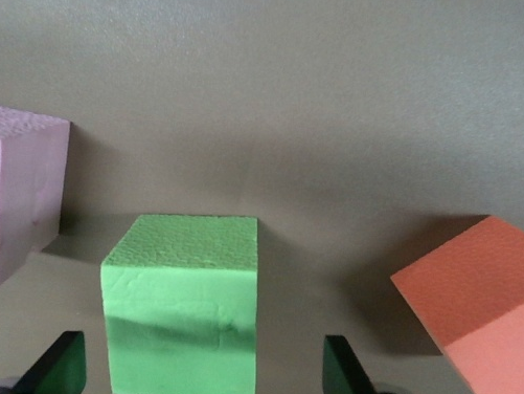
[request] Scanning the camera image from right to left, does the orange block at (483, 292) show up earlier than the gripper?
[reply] yes
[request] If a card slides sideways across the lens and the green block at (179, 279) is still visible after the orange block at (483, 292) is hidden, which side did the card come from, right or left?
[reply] right
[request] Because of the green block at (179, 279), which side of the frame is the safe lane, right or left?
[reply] right
